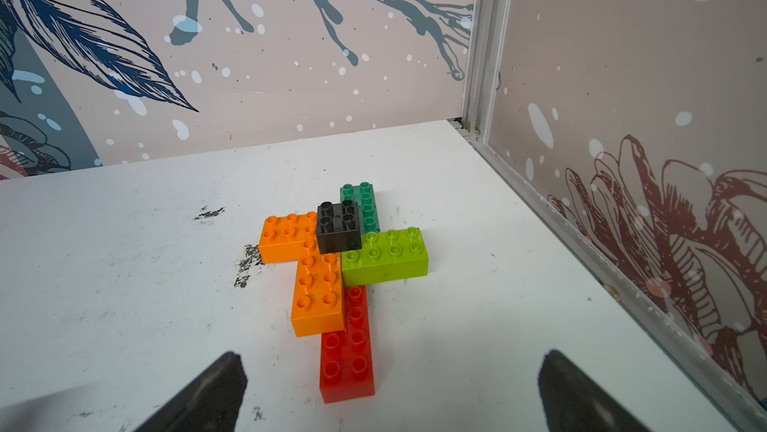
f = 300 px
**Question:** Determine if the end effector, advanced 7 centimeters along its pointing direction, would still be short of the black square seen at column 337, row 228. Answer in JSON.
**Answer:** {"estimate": true}

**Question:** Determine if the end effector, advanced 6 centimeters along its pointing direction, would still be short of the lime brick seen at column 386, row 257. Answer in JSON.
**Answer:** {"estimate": true}

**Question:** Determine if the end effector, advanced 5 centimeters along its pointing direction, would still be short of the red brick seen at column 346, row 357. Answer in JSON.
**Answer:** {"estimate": true}

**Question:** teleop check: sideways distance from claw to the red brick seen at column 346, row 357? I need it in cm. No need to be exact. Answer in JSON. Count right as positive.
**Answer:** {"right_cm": -3}

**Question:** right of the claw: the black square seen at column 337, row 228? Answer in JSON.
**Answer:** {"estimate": false}

